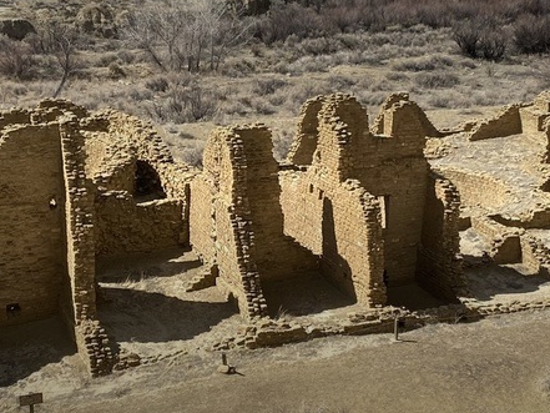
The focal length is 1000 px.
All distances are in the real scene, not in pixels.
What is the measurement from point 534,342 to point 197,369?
5.10 m

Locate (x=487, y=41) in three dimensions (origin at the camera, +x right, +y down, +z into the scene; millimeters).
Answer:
(8994, -7011, 42700)

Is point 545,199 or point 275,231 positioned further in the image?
point 545,199

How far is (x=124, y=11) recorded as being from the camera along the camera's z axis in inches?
1854

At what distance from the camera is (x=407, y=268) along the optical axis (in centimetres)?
1768

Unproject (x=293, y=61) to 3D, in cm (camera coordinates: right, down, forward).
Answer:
(77, -608, 4179)

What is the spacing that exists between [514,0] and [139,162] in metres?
34.9

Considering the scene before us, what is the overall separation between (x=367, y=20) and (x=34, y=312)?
3528 centimetres

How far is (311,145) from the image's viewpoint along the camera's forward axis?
72.9 ft

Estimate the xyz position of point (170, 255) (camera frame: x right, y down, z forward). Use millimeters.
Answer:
(-1955, 903, 18504)

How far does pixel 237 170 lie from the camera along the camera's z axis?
1612 centimetres

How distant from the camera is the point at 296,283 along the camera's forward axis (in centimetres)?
1721

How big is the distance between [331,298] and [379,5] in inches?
1450

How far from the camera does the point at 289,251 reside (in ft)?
57.2

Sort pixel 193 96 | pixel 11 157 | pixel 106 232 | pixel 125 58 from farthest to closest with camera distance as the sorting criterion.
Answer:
1. pixel 125 58
2. pixel 193 96
3. pixel 106 232
4. pixel 11 157

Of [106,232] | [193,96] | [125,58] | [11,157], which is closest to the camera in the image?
[11,157]

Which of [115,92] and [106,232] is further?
[115,92]

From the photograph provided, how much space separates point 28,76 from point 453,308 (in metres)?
25.7

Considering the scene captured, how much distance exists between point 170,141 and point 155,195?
6.03m

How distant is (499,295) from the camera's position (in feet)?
56.0

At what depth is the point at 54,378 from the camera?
1404 centimetres

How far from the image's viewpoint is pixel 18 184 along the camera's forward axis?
1485 cm

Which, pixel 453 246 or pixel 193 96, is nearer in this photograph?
pixel 453 246
